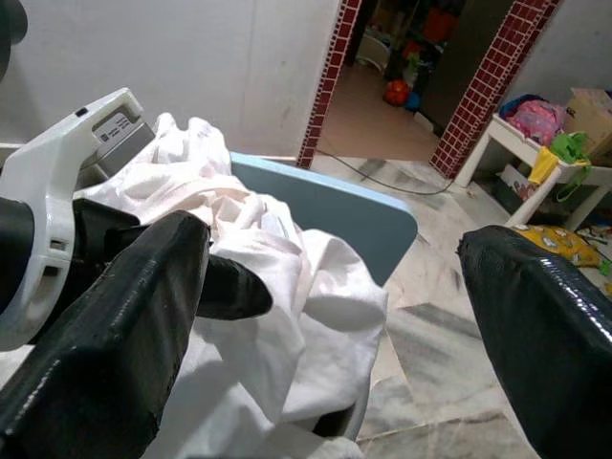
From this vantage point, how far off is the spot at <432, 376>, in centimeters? 101.7 cm
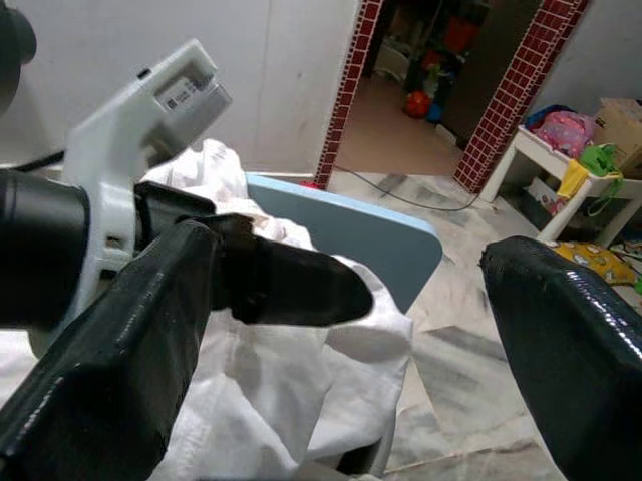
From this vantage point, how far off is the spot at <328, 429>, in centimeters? 24.5 cm
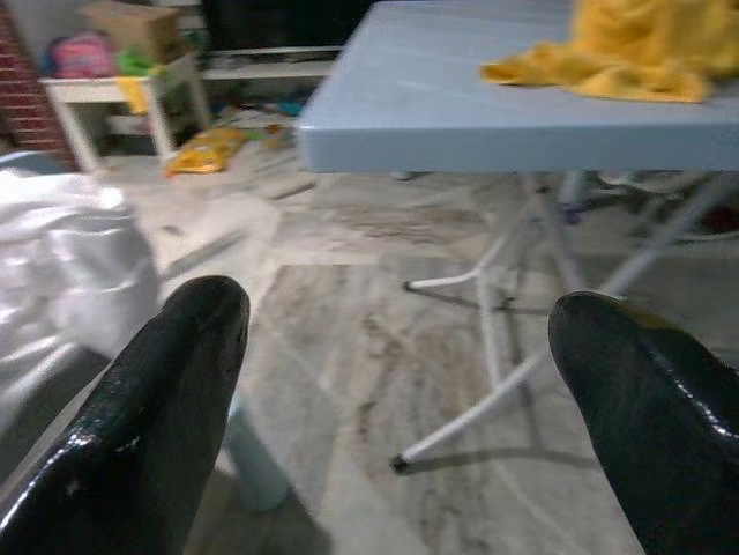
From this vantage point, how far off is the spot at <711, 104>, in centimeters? 36.5 cm
